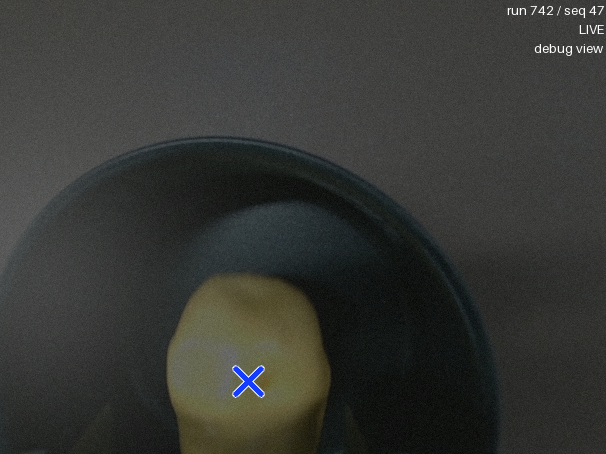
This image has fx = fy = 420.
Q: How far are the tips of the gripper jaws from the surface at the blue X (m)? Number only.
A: 0.032
